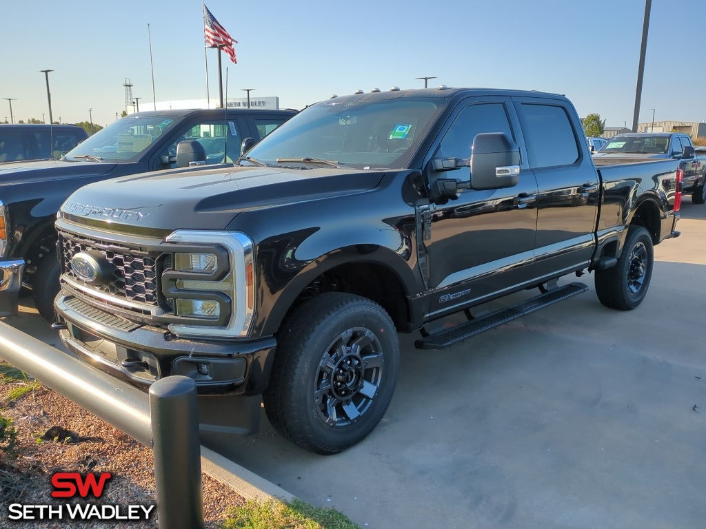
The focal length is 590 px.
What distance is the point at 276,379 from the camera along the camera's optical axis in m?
2.82

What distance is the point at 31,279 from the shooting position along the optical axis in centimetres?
450

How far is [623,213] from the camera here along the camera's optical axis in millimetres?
5344

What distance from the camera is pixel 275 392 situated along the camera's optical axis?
283 centimetres

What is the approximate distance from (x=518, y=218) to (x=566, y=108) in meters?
1.53

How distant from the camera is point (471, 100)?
3941mm

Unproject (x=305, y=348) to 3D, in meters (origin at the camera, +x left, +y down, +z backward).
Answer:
(0.23, 0.40, -2.79)

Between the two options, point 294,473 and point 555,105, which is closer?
point 294,473

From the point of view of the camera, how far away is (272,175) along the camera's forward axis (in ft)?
11.1

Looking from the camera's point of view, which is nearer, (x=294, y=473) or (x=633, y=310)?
(x=294, y=473)

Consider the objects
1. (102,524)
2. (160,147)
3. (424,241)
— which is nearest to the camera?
(102,524)

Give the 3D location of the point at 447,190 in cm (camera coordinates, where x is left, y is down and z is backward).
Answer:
(-56, -44, -348)

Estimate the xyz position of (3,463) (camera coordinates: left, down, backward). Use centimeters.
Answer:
(159, 90, -266)

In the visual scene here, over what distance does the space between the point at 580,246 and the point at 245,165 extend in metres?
2.83

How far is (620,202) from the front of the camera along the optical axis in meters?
5.27

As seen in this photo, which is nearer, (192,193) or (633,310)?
(192,193)

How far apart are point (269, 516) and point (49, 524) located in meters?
0.90

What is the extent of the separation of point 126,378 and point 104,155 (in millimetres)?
3854

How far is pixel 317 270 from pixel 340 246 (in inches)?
6.9

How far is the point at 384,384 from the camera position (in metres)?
3.27

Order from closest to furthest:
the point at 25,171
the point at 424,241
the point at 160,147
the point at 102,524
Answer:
the point at 102,524, the point at 424,241, the point at 25,171, the point at 160,147

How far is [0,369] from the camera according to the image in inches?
161

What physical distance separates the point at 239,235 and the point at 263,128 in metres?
4.58
